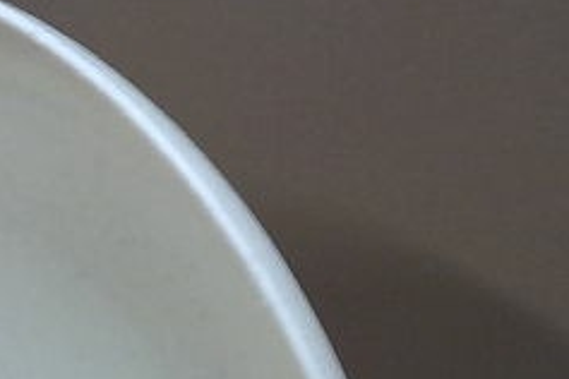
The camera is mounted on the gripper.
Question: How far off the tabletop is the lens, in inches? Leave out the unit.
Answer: 10.1

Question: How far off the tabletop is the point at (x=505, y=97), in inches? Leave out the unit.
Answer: 0.0

